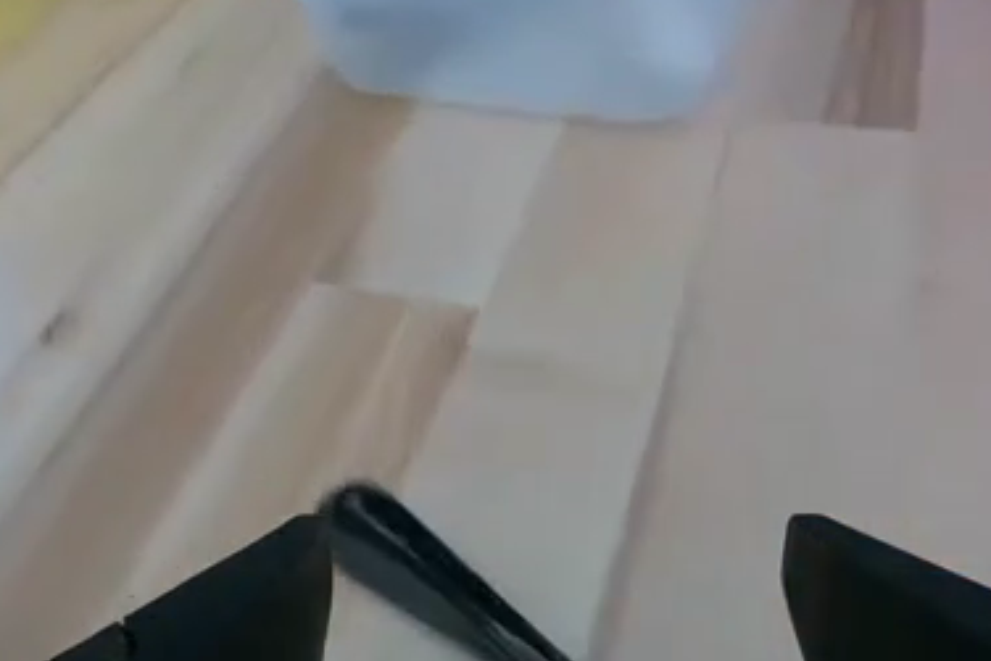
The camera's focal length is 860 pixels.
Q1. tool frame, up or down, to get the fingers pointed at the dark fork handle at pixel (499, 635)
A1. down

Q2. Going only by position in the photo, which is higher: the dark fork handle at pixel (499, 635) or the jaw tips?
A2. the jaw tips

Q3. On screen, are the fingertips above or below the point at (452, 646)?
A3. above

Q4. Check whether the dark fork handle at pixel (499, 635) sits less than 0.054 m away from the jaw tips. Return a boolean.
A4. true

